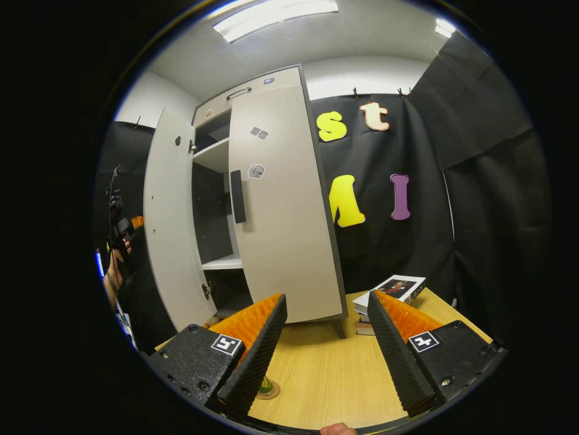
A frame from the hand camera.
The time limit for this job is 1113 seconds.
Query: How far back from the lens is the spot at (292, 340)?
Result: 455mm.
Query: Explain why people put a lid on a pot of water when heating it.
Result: A lid traps heat and steam, so the water comes to the boil faster.
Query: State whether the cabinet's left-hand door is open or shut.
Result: It is open.
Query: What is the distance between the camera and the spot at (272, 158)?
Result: 452mm.
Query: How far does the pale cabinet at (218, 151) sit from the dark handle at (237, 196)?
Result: 282mm.
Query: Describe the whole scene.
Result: A pale cabinet stands on a light wooden surface, with colourful letter shapes hanging on black fabric to its right. Two dark gripper fingers with orange parts reach in from the bottom, and a few books lie near the right one. Bright ceiling lights shine overhead.
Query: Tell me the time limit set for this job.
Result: The time limit is 1113 seconds.
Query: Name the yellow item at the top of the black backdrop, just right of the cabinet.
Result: It is a yellow cut-out of the letter S.
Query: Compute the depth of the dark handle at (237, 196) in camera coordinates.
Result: 453mm.
